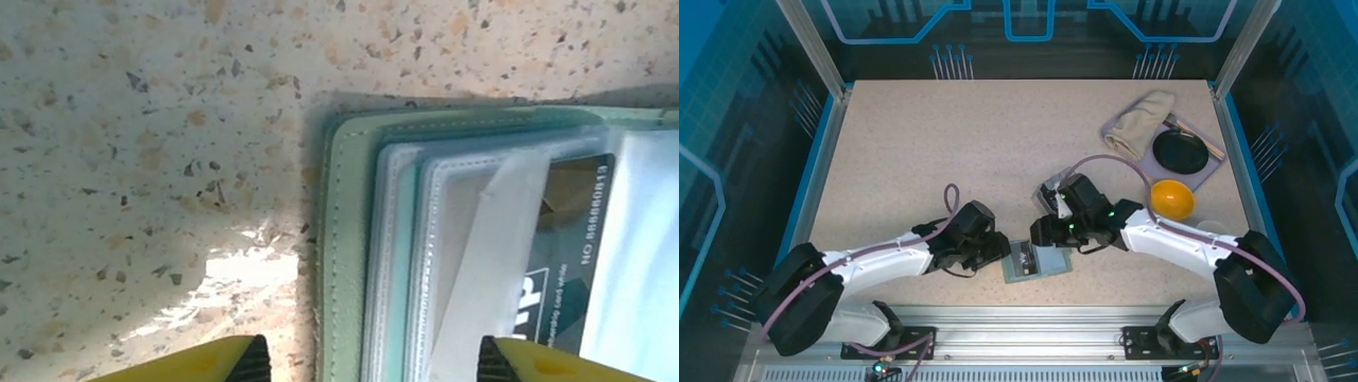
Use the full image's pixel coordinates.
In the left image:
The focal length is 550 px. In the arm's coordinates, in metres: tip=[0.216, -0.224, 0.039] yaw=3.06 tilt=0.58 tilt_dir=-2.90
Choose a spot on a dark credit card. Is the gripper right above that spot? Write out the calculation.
Dark credit card: pixel (576, 235)
Going straight down, the gripper lands at: (298, 285)
Offset right in the picture ≈ 0.071 m
Offset up in the picture ≈ 0.001 m
Picture right, in the arm's axes = (cos(yaw), sin(yaw)) = (cos(3.06), sin(3.06)) = (-0.997, 0.082)
Picture up, in the arm's axes = (-sin(yaw), cos(yaw)) = (-0.082, -0.997)
Move = offset right × picture right + offset up × picture up = 0.071 × (-0.997, 0.082) + 0.001 × (-0.082, -0.997) = (-0.071, 0.005) m
Goal = tip + move = (0.216, -0.224) + (-0.071, 0.005) = (0.145, -0.219) m
Length of the move = √((-0.071)² + 0.005²) = 0.071 m
Lined up (within 0.02 m)? 0.071 ≥ 0.02, so no
